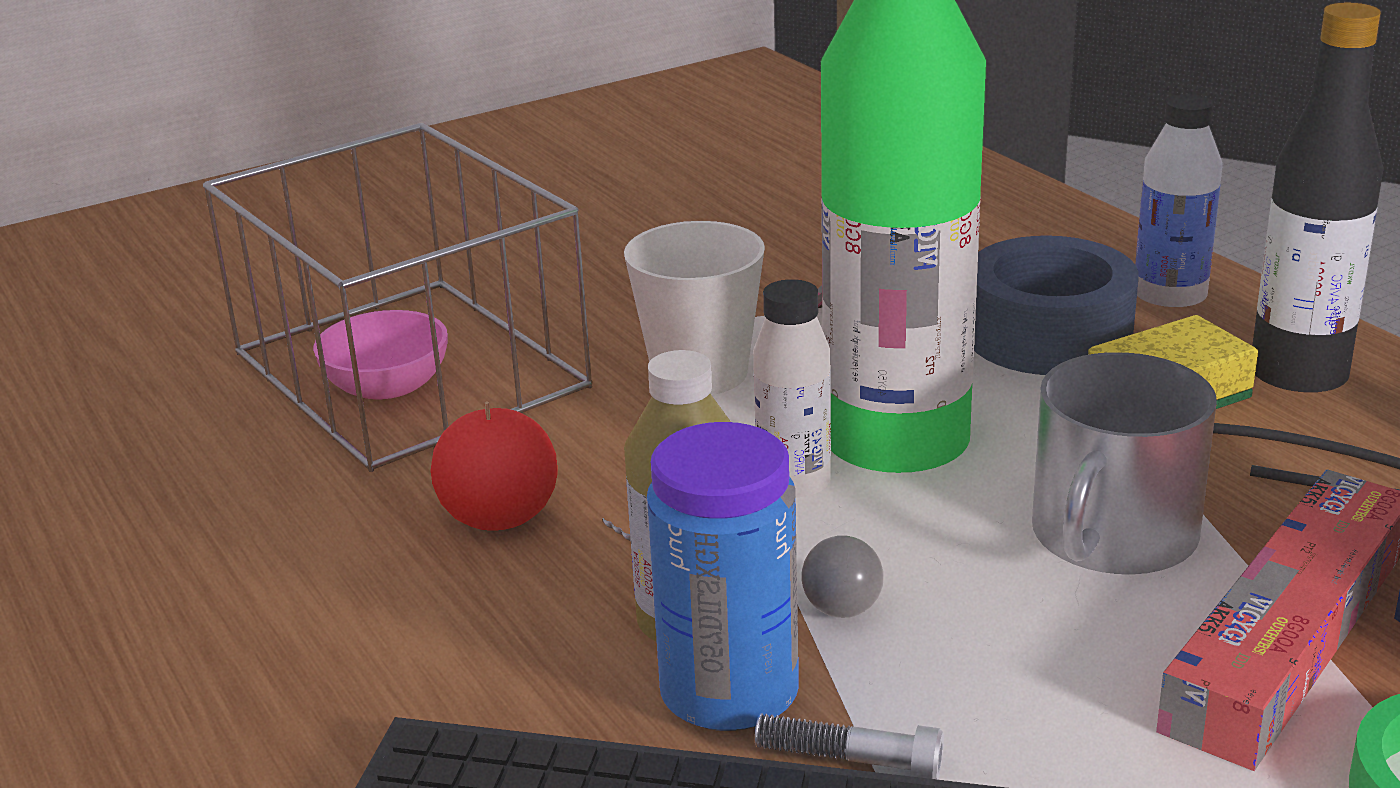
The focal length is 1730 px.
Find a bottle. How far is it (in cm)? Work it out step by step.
Position in the image: (1322, 216)
Opposite edges: (1273, 188), (1377, 205)
Apparent span = √((1377 − 1273)² + (205 − 188)²) = 105 px
Real span ≈ 5.9 cm
Depth = focal length × real span / apparent span = 1730 × 5.9 / 105 = 97.2 cm
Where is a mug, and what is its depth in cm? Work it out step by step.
Position in the image: (1122, 474)
Opposite edges: (1113, 573), (1131, 353)
Apparent span = √((1131 − 1113)² + (573 − 353)²) = 221 px
Real span ≈ 12.3 cm
Depth = focal length × real span / apparent span = 1730 × 12.3 / 221 = 96.3 cm
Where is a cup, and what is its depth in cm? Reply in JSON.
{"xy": [700, 302], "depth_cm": 104.5}
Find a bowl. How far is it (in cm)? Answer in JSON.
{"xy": [383, 350], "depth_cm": 114.0}
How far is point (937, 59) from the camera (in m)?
0.888
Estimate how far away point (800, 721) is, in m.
0.786
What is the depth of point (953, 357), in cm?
97.5
